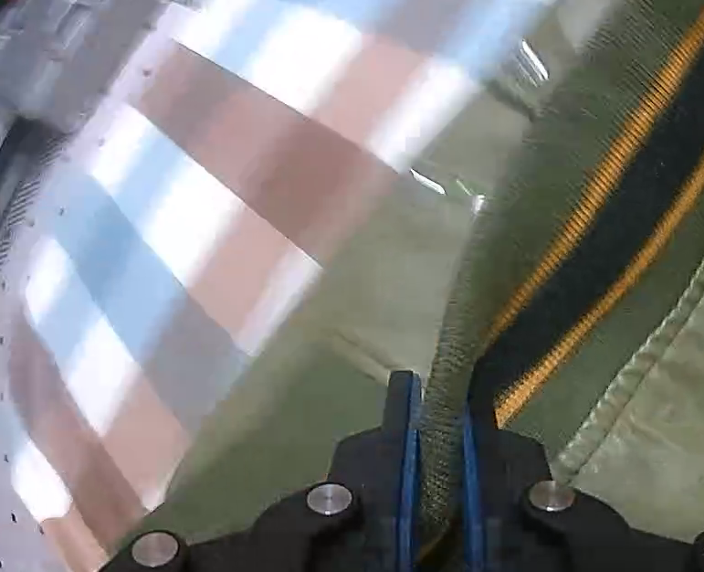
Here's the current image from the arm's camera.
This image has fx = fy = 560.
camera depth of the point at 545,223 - 10.4 centimeters
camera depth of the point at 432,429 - 9.7 centimeters
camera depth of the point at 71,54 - 111.5 centimeters
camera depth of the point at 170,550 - 6.8 centimeters
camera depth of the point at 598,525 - 6.6 centimeters
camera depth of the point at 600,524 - 6.6 centimeters
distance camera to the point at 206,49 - 36.5 centimeters
